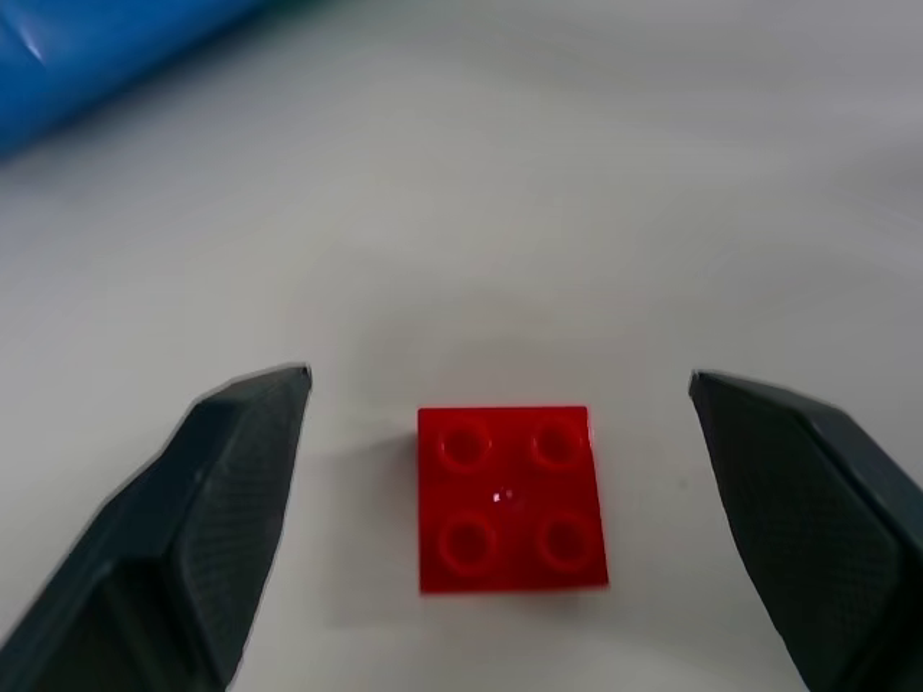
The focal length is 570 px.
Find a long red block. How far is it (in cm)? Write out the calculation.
Position in the image: (511, 522)
Endpoints: (509, 408), (514, 591)
Apparent span = sqrt((514 - 509)^2 + (591 - 408)^2) = 183 px
Physical span ≈ 3.1 cm
Distance = focal length * physical span / apparent span = 570 * 3.1 / 183 = 9.7 cm
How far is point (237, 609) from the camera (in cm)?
6.9
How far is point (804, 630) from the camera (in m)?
0.07
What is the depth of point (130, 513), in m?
0.06
